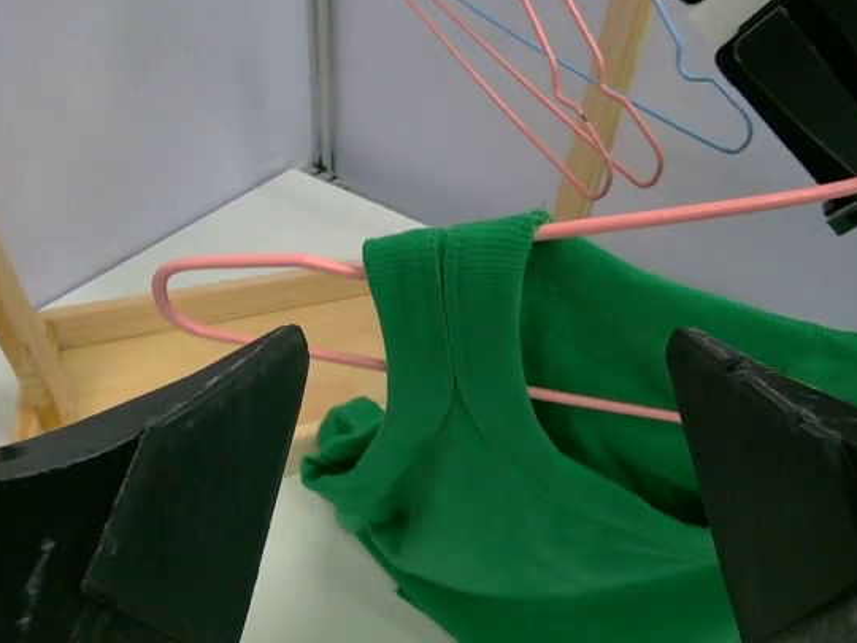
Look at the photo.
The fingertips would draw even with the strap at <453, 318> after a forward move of 2.6 centimetres.
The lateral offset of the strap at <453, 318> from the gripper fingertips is 1.2 centimetres left.
